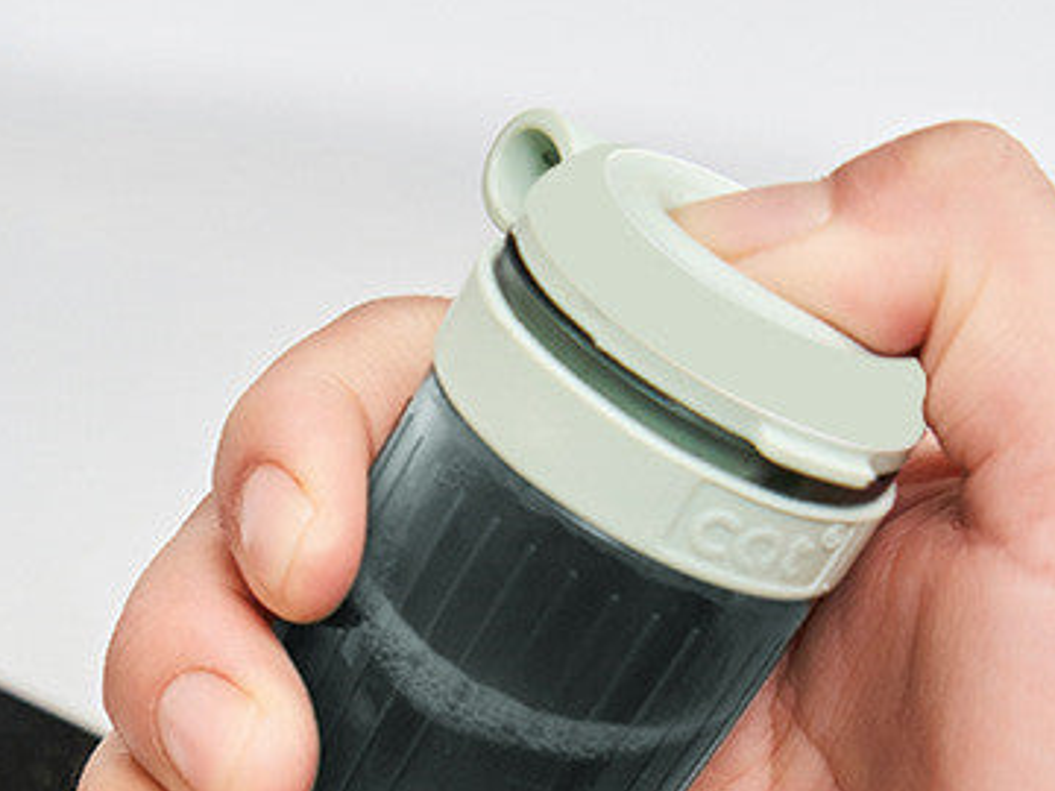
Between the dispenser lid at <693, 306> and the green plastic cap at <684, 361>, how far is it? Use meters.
0.006m

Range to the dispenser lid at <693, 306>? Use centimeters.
46.9cm

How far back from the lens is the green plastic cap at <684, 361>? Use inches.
18.4in

